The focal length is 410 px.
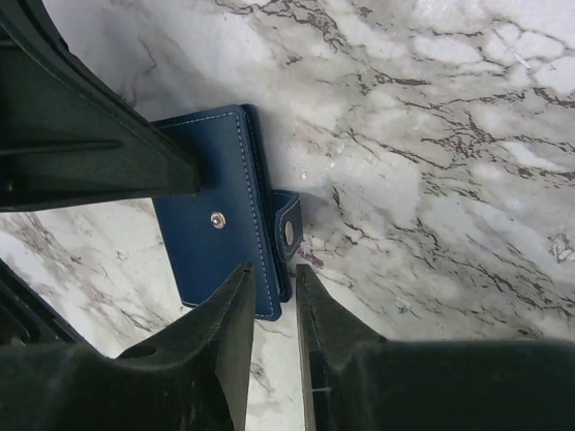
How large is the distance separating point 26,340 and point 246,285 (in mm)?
359

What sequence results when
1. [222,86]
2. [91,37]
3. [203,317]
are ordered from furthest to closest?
[91,37] → [222,86] → [203,317]

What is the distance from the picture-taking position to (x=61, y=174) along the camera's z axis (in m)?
0.17

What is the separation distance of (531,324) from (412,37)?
0.406 ft

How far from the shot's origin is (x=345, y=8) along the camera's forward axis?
0.529 feet

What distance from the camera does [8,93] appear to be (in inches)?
6.18

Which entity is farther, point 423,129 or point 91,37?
point 91,37

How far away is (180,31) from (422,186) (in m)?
0.14

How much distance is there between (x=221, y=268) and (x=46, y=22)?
0.441 ft

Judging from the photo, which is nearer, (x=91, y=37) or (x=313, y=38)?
(x=313, y=38)

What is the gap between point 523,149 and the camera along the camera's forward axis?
0.15 m

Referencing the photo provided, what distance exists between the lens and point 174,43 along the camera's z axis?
0.680ft

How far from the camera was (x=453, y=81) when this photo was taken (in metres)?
0.15

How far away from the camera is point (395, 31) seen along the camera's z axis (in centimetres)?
15.5

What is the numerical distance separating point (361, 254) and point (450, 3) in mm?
108

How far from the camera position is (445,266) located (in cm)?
17.3

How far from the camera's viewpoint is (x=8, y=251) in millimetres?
370

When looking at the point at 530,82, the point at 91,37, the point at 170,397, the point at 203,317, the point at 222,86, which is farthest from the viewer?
the point at 91,37

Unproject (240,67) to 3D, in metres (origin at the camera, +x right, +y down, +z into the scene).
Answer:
(-0.022, -0.070, 0.192)

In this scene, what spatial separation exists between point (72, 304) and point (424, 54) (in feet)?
1.08

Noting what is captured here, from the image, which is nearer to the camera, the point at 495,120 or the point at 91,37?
the point at 495,120

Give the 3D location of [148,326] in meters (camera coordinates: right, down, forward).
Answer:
(-0.102, 0.081, 0.296)

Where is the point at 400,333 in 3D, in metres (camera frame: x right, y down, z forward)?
(0.054, 0.057, 0.194)
